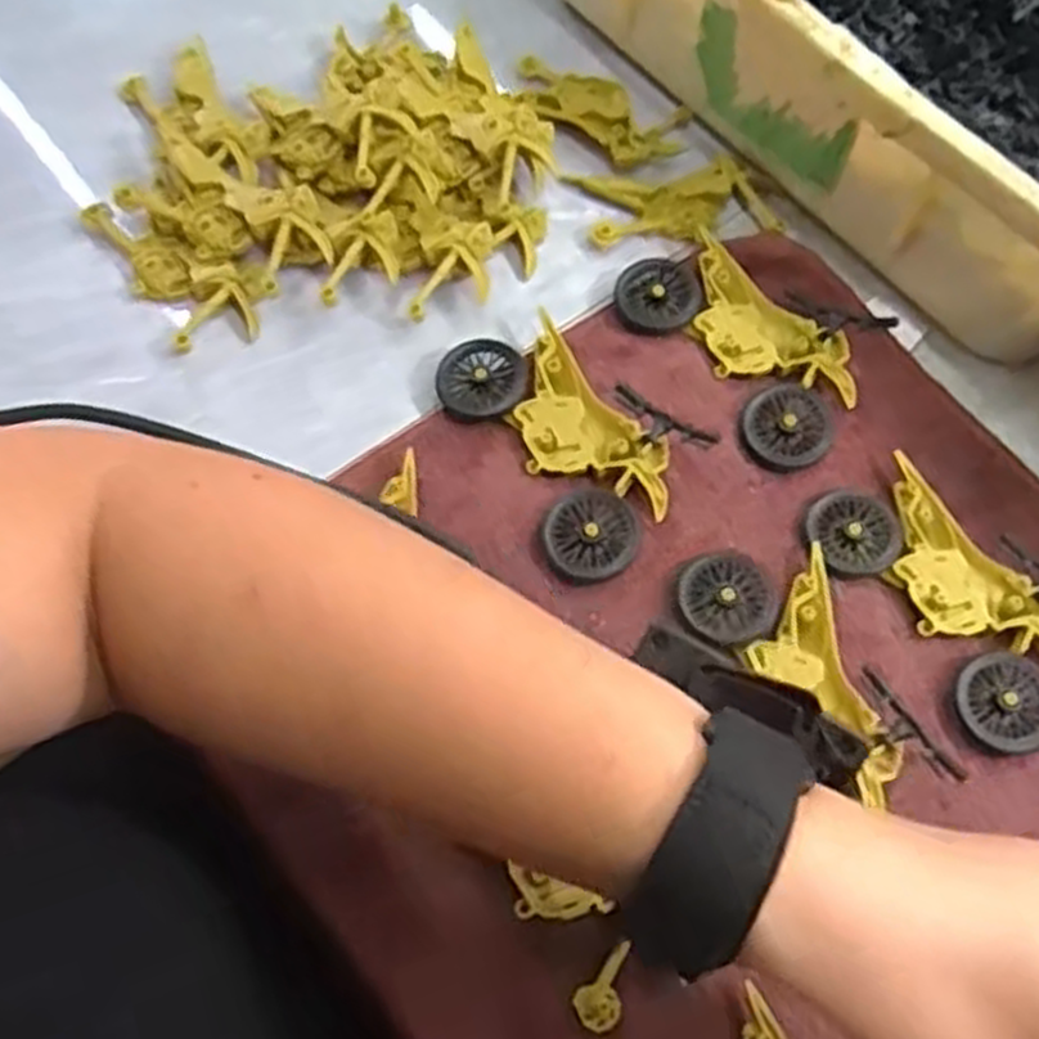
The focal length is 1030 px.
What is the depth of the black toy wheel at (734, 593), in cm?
39.5
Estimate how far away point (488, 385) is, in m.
0.43
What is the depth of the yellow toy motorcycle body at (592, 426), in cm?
42.8
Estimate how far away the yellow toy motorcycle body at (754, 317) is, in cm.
45.1
